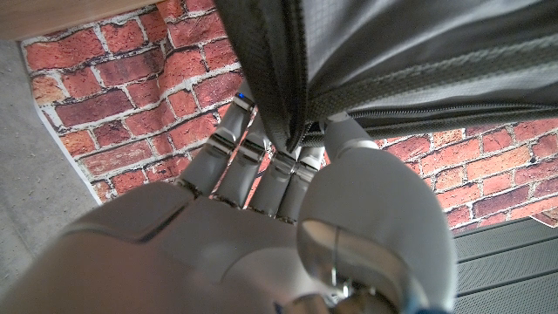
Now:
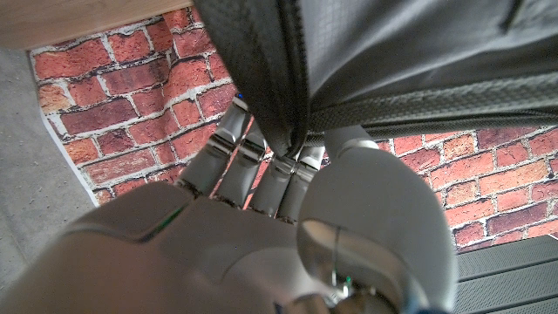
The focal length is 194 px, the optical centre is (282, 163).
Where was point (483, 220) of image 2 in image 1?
[470, 203]
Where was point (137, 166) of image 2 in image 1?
[134, 157]
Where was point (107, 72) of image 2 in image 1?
[101, 63]
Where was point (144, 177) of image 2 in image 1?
[141, 168]
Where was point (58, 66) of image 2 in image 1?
[51, 57]
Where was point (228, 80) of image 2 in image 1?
[224, 70]
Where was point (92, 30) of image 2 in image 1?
[84, 20]
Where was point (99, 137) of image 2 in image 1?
[95, 129]
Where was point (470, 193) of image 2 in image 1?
[458, 178]
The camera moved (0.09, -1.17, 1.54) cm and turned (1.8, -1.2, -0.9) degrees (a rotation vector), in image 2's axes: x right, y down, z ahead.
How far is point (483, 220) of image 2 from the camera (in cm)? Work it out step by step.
Match in image 1: (470, 203)
Lens distortion: small
Corrected for the turn = (470, 203) rotated by (-1.8, 1.2, 0.9) degrees = (479, 213)
Shift in y = 213 − 220 = -7 px, too small to triangulate
Depth by eye ≈ 62.3 cm
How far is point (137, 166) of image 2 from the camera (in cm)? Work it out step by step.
Match in image 1: (134, 157)
Lens distortion: small
Corrected for the turn = (134, 157) rotated by (-1.8, 1.2, 0.9) degrees = (140, 161)
Shift in y = 161 − 166 = -5 px, too small to triangulate
Depth by eye ≈ 59.4 cm
